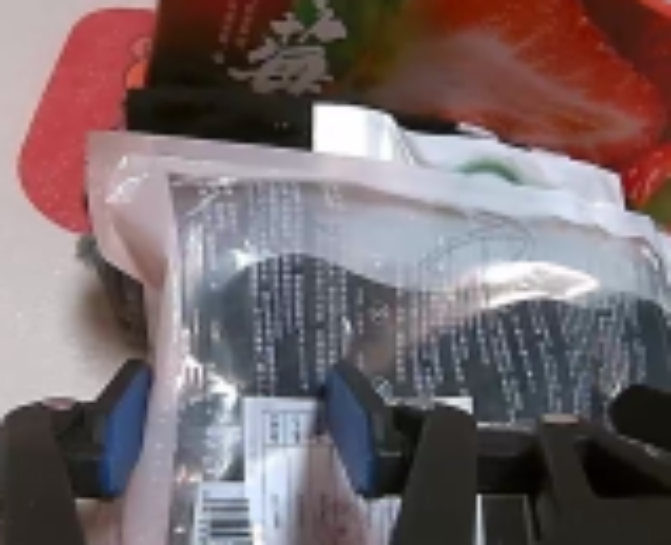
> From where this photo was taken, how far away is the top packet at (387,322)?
173 millimeters
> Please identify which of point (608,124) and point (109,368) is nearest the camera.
point (109,368)
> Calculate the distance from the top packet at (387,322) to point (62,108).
176 millimeters
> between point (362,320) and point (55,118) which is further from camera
point (55,118)
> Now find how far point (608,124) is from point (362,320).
183 millimeters
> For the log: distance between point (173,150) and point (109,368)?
72 millimeters
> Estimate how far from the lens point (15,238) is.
205 millimeters
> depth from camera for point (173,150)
166 millimeters
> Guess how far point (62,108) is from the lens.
255 millimeters
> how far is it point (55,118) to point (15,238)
70 millimeters
